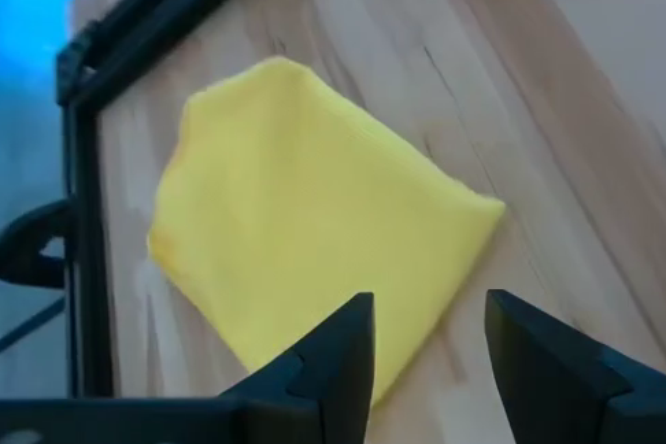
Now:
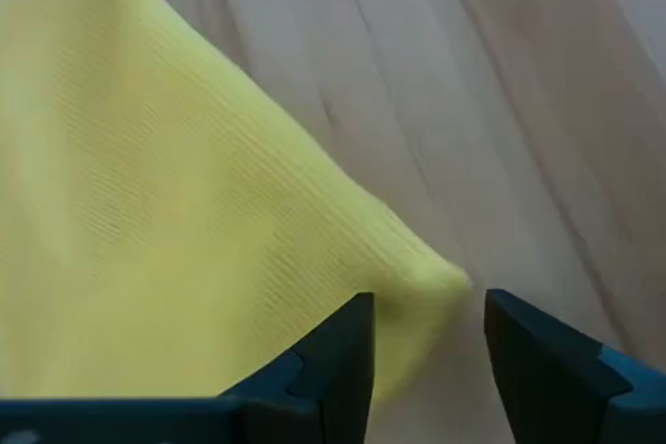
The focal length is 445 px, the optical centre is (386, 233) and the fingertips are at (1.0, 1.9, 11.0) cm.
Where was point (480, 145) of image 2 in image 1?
[523, 154]
